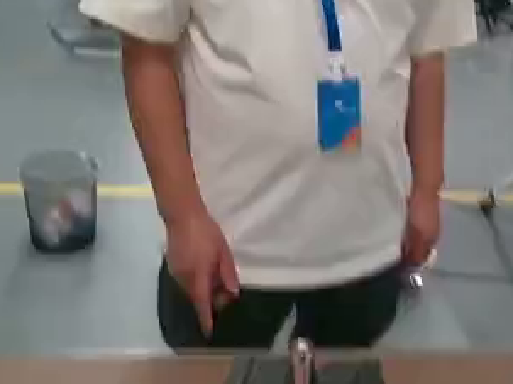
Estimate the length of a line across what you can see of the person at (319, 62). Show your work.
True size ≈ 45.2 cm
Edges: (122, 62), (444, 62)
Size in the image = 444 − 122 = 322 px
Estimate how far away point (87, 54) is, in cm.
443.3
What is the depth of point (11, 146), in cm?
297.8
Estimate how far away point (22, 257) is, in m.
2.19
